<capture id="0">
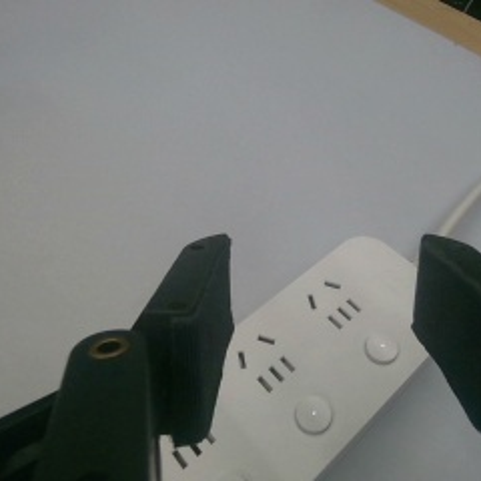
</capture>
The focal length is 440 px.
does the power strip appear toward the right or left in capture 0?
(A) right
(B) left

(A)

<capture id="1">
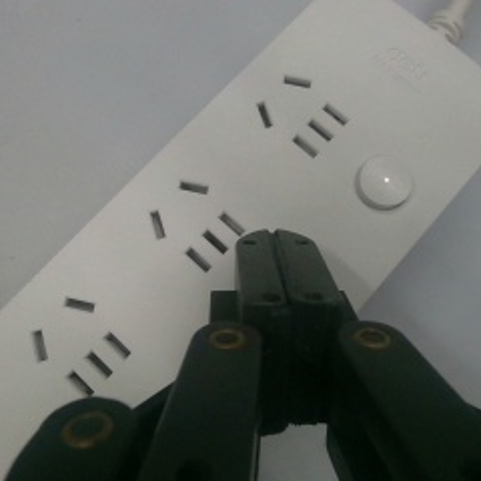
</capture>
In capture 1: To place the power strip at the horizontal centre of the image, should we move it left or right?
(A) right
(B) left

(A)

